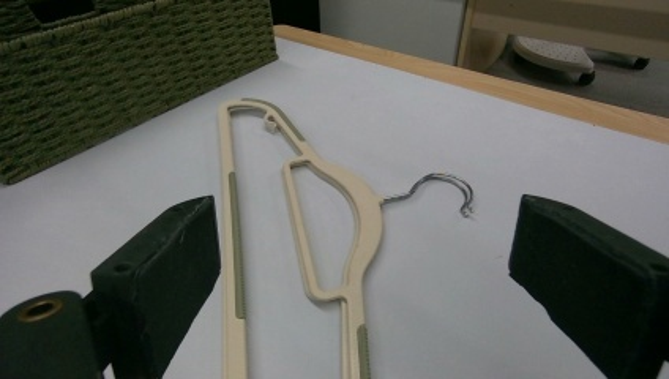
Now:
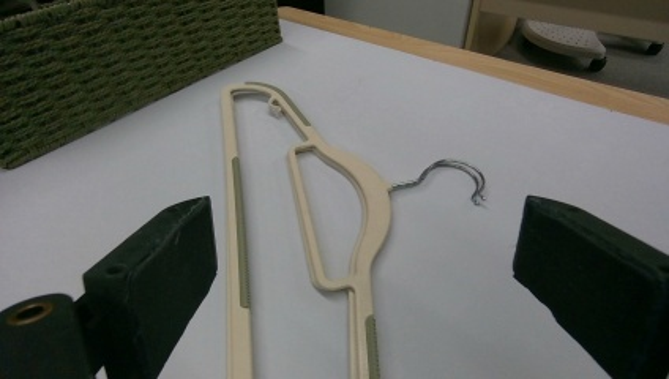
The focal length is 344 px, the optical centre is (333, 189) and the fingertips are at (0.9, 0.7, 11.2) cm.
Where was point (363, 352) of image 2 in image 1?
[355, 360]
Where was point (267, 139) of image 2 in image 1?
[263, 154]
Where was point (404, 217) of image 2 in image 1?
[396, 229]
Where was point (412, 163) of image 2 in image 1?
[403, 177]
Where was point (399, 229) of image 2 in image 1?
[391, 241]
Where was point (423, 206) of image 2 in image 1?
[414, 218]
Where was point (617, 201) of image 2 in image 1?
[600, 211]
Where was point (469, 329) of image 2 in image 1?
[460, 335]
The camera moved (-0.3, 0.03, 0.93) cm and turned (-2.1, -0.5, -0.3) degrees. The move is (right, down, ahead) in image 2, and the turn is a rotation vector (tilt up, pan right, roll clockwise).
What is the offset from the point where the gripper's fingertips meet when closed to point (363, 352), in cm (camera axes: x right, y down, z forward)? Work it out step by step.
Match in image 1: (355, 360)
Lens distortion: small
With the camera's turn undone = (355, 360) rotated by (2.1, 0.5, 0.3) degrees = (357, 345)
Parallax in y = 345 - 352 = -7 px, too small to triangulate
Estimated depth ≈ 19.5 cm
Right of the camera = (x - centre x) · depth / focal length = (363 - 333) · 19.5 / 344 = 1.7 cm
Down from the camera = (y - centre y) · depth / focal length = (352 - 189) · 19.5 / 344 = 9.2 cm
From the fingertips = (right, down, depth) - fingertips = (1.7, 9.2, 19.5) - (0.9, 0.7, 11.2) = (0.8, 8.5, 8.3) cm
Between the fingers? no
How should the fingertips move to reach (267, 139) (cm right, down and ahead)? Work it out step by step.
Match in image 1: (263, 154)
Lens distortion: small
With the camera's turn undone = (263, 154) rotated by (2.1, 0.5, 0.3) degrees = (266, 141)
Parallax in y = 141 - 139 = 2 px, too small to triangulate
Estimated depth ≈ 34.9 cm
Right of the camera = (x - centre x) · depth / focal length = (267 - 333) · 34.9 / 344 = -6.7 cm
Down from the camera = (y - centre y) · depth / focal length = (139 - 189) · 34.9 / 344 = -5.1 cm
From the fingertips = (right, down, depth) - fingertips = (-6.7, -5.1, 34.9) - (0.9, 0.7, 11.2) = (-7.6, -5.8, 23.7) cm
Between the fingers? no
